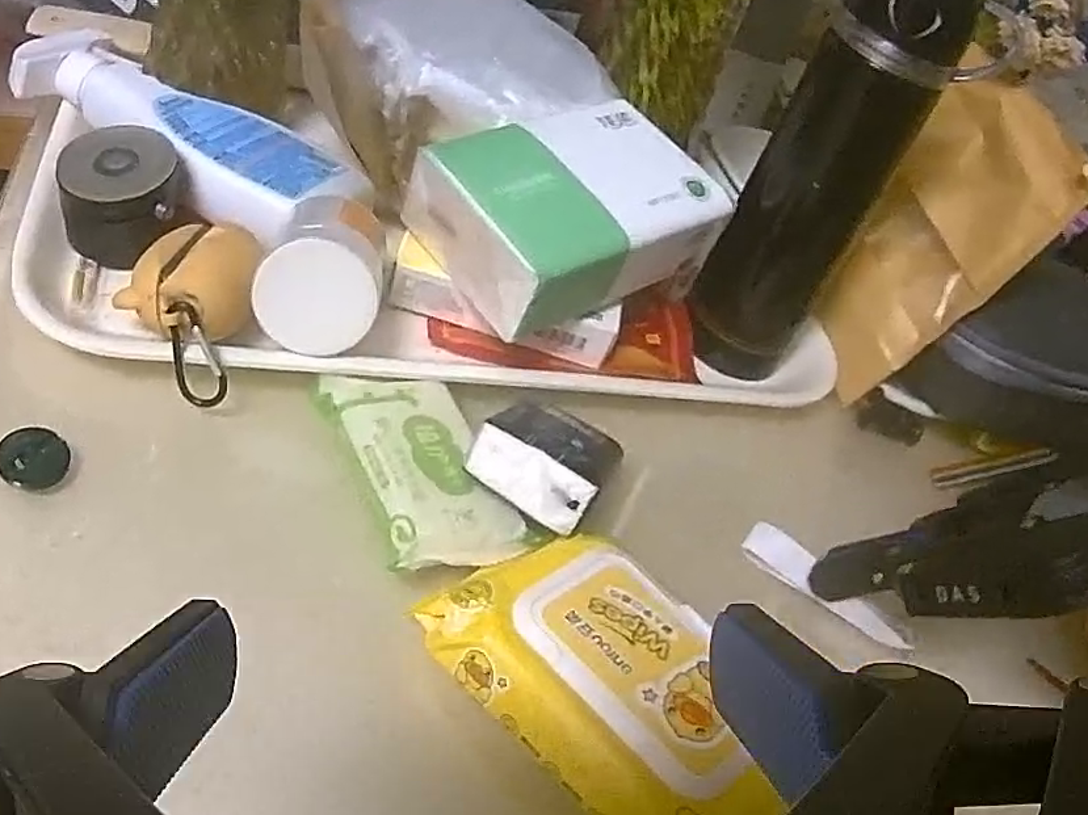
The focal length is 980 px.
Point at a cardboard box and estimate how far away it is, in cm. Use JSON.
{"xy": [553, 217], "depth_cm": 41.6}
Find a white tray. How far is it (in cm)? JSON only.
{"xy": [42, 264], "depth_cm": 41.3}
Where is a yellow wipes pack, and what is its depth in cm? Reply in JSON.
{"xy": [567, 643], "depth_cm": 31.9}
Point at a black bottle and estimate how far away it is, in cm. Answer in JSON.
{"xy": [874, 80], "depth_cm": 39.8}
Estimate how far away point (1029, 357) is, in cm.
47.7
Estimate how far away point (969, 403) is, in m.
0.496
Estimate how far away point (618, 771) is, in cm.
29.3
